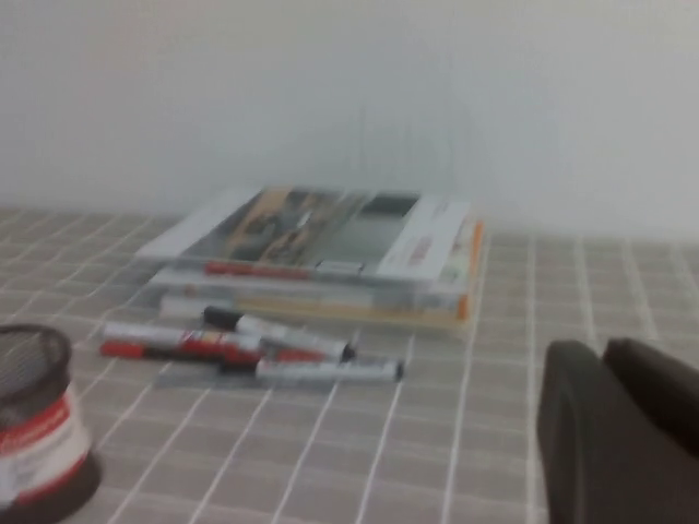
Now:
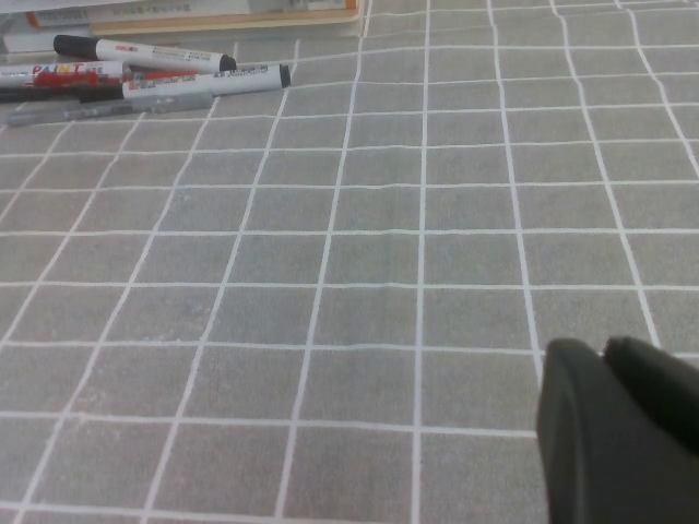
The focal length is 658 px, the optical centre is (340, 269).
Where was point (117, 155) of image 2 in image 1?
[245, 431]
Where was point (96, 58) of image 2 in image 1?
[237, 331]
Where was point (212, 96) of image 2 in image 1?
[332, 382]
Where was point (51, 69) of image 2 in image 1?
[198, 335]
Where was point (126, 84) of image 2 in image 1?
[260, 363]
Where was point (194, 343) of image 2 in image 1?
out of view
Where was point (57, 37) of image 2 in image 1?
[207, 308]
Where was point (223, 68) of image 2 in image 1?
[345, 359]
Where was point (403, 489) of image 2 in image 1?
out of view
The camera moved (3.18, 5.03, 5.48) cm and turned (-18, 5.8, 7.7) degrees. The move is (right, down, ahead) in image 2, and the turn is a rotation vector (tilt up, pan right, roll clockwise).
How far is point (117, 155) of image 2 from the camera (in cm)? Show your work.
Same point in image 1: (245, 431)
Lens distortion: small
Corrected for the turn = (245, 431) rotated by (18, -5.8, -7.7) degrees = (188, 238)
Parallax in y = 238 − 155 = 83 px
Pixels from centre = 238 − 269 = -31 px
Depth = (focal length × move down − pixels from centre × move ahead) ÷ parallax = (658 × 5.03 − (-31) × 5.48) ÷ 83 = (3309.74 − (-169.88)) ÷ 83 = 3479.62 ÷ 83 = 41.9 cm
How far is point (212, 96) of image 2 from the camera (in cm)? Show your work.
Same point in image 1: (332, 382)
Lens distortion: small
Corrected for the turn = (332, 382) rotated by (18, -5.8, -7.7) degrees = (266, 179)
Parallax in y = 179 − 96 = 83 px
Pixels from centre = 179 − 269 = -90 px
Depth = (focal length × move down − pixels from centre × move ahead) ÷ parallax = (658 × 5.03 − (-90) × 5.48) ÷ 83 = (3309.74 − (-493.2)) ÷ 83 = 3802.94 ÷ 83 = 45.8 cm
